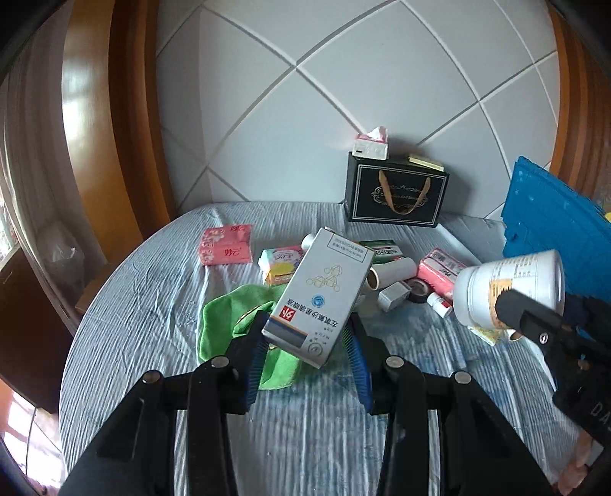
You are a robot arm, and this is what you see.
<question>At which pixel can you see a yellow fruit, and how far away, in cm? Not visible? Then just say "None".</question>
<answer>None</answer>
<question>Quick one: depth of the green cloth? Not visible? Then just say "None".</question>
<answer>36.3 centimeters</answer>
<question>black gift bag visible?</question>
<answer>Yep</answer>
<question>At which pixel can you see a white box, and how far away, in cm? Not visible? Then just say "None".</question>
<answer>(x=321, y=294), 10.1 centimeters</answer>
<question>Give the pixel coordinates of a bed. Not visible? Then just say "None".</question>
<answer>(x=153, y=305)</answer>
